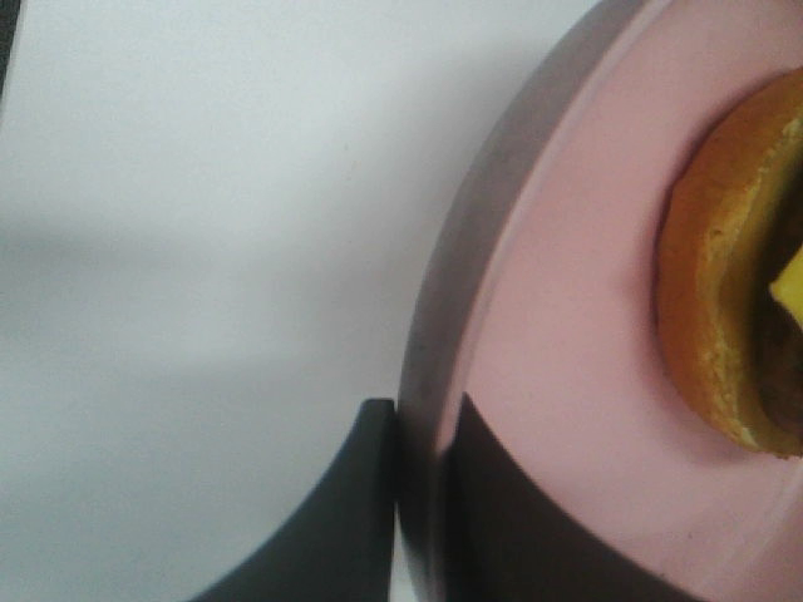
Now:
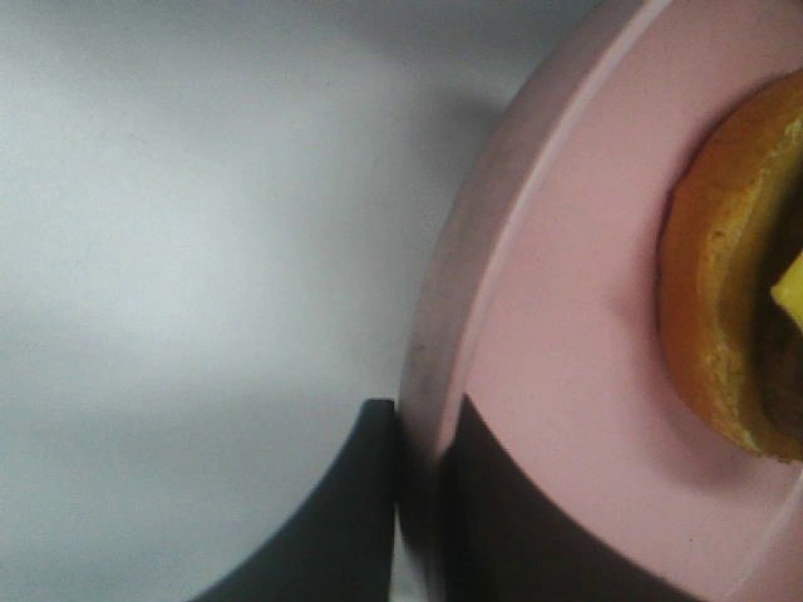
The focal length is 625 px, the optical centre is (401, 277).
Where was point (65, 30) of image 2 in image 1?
out of view
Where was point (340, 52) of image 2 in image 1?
out of view
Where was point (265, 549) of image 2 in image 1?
on the gripper
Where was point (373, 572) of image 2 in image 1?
on the gripper
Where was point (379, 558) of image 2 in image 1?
on the gripper
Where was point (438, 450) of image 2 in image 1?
on the gripper
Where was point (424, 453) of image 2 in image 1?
on the gripper
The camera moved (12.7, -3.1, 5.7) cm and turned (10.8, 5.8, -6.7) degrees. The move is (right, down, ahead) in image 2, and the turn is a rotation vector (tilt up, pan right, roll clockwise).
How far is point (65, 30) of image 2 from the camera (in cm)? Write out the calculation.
Same point in image 1: out of view, so can't triangulate
Depth by eye ~ 16.4 cm
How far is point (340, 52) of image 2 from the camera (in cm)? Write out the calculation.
Same point in image 1: out of view, so can't triangulate
Depth by eye ~ 21.0 cm
